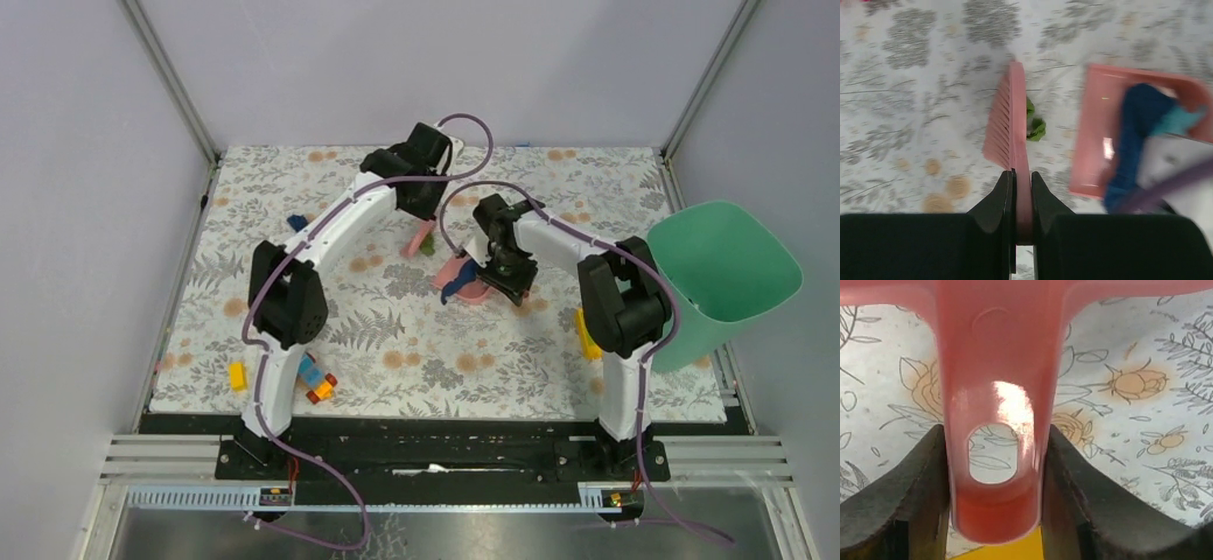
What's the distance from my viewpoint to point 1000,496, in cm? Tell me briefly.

The scene depth at point 1000,496 is 13.3 centimeters.

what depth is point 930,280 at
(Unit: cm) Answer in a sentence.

Relative to the camera, point 930,280 sits at a depth of 9.5 centimeters.

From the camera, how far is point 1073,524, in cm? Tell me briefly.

The z-distance from the camera to point 1073,524 is 8.0 centimeters.

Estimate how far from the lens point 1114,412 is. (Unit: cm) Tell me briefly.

Point 1114,412 has a depth from the camera of 18.7 centimeters.

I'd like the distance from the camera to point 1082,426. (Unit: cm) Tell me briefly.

The distance from the camera to point 1082,426 is 19.3 centimeters.

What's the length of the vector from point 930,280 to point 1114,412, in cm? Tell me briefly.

Point 930,280 and point 1114,412 sit about 10.8 centimeters from each other.

